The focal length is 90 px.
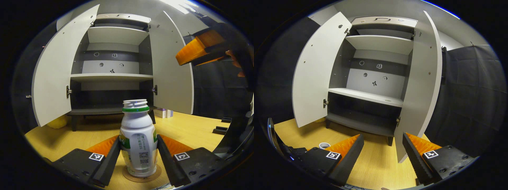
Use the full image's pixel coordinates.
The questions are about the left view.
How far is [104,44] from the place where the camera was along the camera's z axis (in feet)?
2.148

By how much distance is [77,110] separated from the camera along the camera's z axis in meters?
0.414

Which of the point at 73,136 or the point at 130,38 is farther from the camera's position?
the point at 130,38

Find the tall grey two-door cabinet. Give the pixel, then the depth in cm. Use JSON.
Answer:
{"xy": [112, 76], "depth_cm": 44.4}

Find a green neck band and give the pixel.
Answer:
(136, 109)

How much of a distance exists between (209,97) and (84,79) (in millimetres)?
1269

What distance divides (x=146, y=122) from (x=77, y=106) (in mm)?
563

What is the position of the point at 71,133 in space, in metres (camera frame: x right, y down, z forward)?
(-0.346, 0.253, 0.381)

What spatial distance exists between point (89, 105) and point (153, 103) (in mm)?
448

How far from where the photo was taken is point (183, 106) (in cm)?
26.4

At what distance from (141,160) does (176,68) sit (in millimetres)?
369

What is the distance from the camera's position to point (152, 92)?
51.0cm

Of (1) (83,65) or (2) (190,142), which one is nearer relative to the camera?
(2) (190,142)

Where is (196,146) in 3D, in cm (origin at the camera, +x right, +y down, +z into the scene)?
(27.4, 24.3, 19.0)

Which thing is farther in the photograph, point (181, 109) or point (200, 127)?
point (200, 127)

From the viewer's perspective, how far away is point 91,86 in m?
0.634

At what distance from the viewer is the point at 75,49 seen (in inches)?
13.45

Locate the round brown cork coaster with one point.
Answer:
(141, 180)

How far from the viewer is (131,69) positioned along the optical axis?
72.8cm

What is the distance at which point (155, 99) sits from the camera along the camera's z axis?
470 mm
